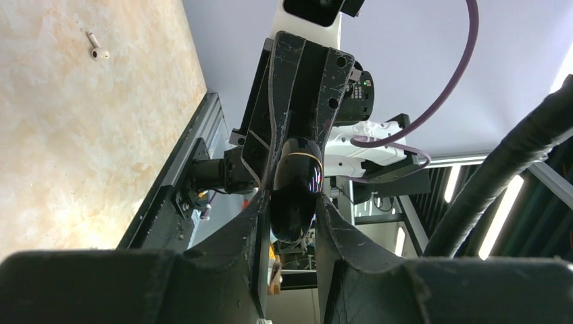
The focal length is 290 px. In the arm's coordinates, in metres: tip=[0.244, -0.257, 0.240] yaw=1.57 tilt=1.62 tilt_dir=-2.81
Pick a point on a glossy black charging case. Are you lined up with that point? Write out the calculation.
Glossy black charging case: at (296, 177)
Going straight down, the gripper lands: left of the picture
Offset right in the picture ≈ -0.018 m (measured in the arm's xy plane; from this camera angle, the point appears right of the landing spot)
Offset up in the picture ≈ -0.008 m
Picture right, in the arm's axes = (cos(yaw), sin(yaw)) = (cos(1.57), sin(1.57)) = (0.001, 1.000)
Picture up, in the arm's axes = (-sin(yaw), cos(yaw)) = (-1.000, 0.001)
Move = offset right × picture right + offset up × picture up = -0.018 × (0.001, 1.000) + (-0.008) × (-1.000, 0.001) = (0.008, -0.018) m
Goal = tip + move = (0.244, -0.257) + (0.008, -0.018) = (0.252, -0.275) m
Length of the move = √(0.008² + (-0.018)²) = 0.01970 m
Lined up (within 0.02 m)? 0.01970 < 0.02, so yes
